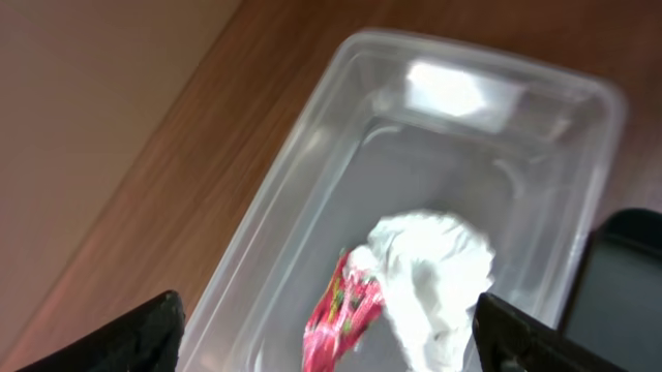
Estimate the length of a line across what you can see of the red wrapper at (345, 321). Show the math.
True size ≈ 4.3 cm
Endpoints: (316, 306), (364, 331)
Size in the image = √((364 − 316)² + (331 − 306)²) = 54 px
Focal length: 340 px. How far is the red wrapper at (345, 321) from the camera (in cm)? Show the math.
Depth = focal length × true size ÷ size in the image = 340 × 4.3 ÷ 54 = 27.1 cm
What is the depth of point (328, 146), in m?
0.299
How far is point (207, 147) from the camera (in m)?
0.388
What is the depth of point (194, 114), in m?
0.409
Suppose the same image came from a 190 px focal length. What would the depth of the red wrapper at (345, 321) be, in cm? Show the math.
Depth = focal length × true size ÷ size in the image = 190 × 4.3 ÷ 54 = 15.1 cm
